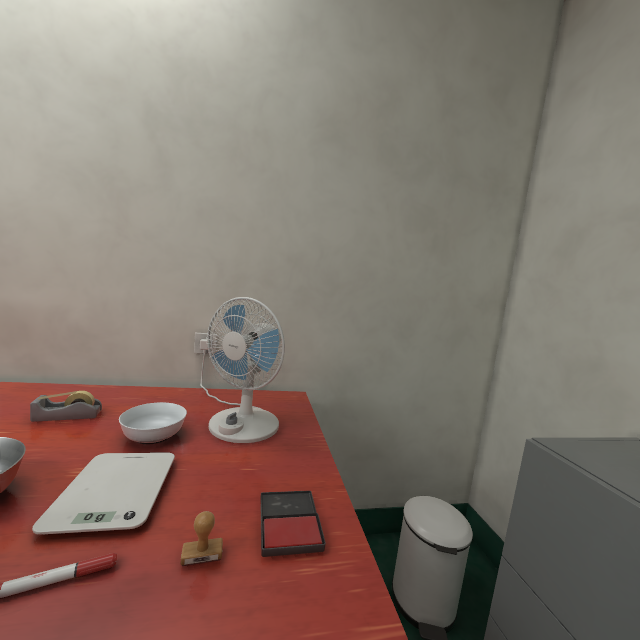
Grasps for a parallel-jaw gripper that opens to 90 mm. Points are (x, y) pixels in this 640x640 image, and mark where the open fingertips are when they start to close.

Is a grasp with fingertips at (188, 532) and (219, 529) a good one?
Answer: Yes

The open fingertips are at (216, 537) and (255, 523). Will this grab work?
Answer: No

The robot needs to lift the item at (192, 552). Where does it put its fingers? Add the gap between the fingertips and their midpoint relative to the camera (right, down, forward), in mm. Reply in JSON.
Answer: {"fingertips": [[182, 536], [223, 527]], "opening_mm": 62, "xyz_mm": [-187, 341, 480]}

